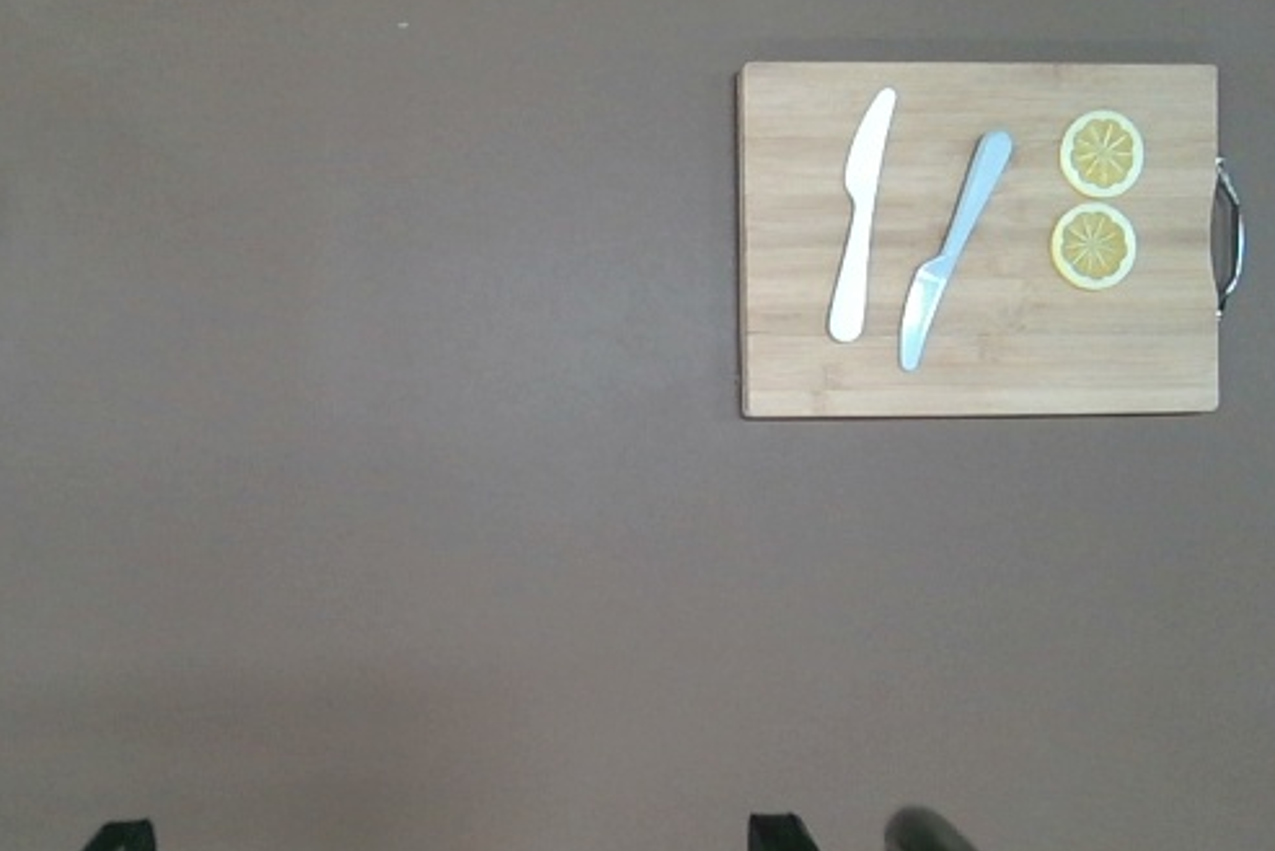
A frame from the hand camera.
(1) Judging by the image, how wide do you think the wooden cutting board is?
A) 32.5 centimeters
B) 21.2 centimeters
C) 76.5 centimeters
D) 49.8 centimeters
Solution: A) 32.5 centimeters
